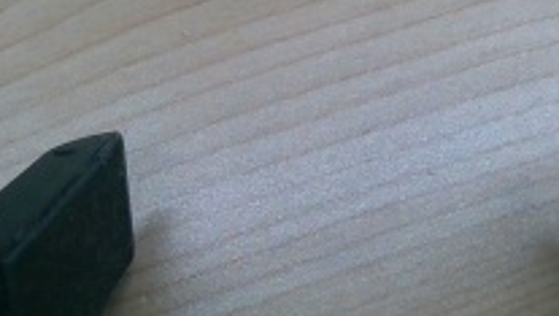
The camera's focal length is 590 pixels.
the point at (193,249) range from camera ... 4.4 inches
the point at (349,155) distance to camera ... 4.8 inches
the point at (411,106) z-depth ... 5.0 inches
